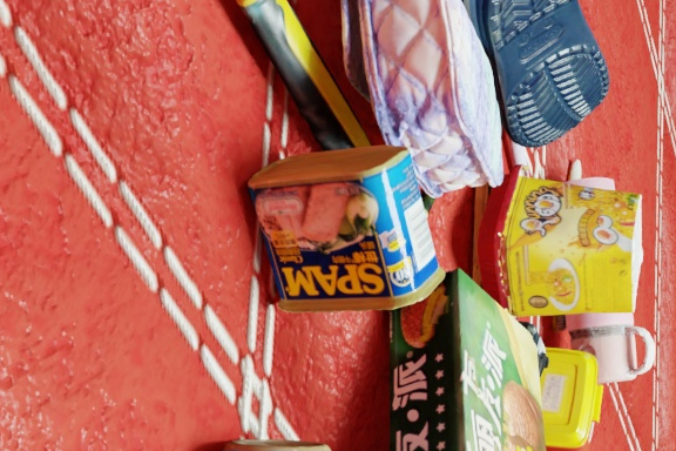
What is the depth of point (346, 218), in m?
0.606
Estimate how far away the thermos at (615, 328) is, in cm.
104.8
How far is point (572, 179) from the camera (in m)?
1.098
